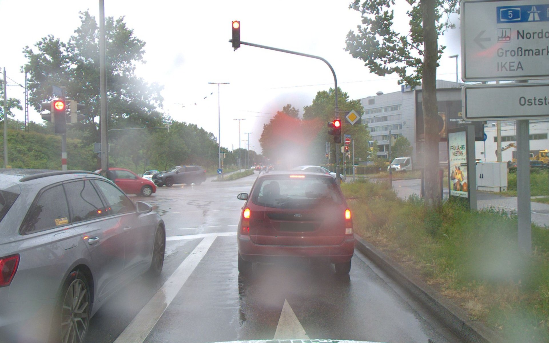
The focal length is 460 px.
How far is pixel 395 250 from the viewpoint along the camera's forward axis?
7.88m

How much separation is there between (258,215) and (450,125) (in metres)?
3.25

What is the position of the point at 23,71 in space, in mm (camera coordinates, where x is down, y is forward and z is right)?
(-11768, 58371, -32322)

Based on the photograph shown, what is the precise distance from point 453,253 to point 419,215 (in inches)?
139

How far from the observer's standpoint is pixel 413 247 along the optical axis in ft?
25.6

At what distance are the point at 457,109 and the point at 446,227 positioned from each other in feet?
10.4

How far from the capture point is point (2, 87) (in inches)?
1810

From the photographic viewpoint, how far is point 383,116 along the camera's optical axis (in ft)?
23.7

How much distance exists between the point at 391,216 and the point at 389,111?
14.4 ft

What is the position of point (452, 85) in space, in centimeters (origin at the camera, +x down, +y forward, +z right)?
(-119, 697, 261)

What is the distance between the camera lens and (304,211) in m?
6.05

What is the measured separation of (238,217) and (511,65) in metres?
4.49

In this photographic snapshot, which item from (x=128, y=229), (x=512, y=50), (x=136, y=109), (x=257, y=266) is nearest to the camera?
(x=128, y=229)

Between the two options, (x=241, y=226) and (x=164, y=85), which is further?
(x=164, y=85)

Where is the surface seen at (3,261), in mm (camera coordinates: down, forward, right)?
(552, 2868, -1709)

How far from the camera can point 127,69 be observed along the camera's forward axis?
6738cm

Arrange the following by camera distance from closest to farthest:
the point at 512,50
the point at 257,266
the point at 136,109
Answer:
the point at 257,266 < the point at 512,50 < the point at 136,109

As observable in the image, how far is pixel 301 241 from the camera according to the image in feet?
19.8

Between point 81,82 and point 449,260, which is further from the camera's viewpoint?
point 81,82

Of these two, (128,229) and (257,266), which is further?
(257,266)

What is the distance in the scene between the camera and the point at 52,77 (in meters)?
63.3

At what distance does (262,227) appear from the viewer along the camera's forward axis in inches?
238

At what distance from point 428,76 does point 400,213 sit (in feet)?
16.1
